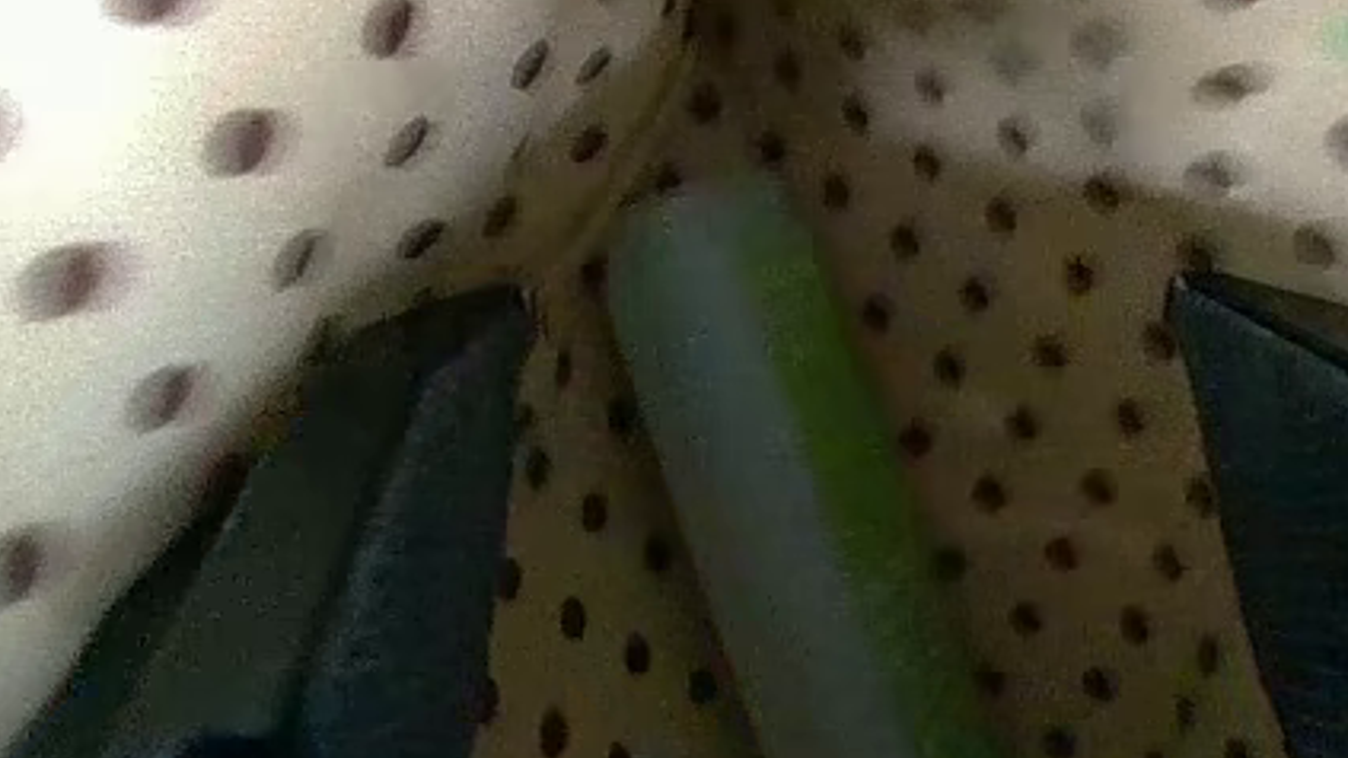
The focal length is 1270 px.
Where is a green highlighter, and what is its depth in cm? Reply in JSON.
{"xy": [753, 386], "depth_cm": 12.7}
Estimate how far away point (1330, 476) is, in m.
0.08
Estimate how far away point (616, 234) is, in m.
0.13
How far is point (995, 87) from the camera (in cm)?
11.7
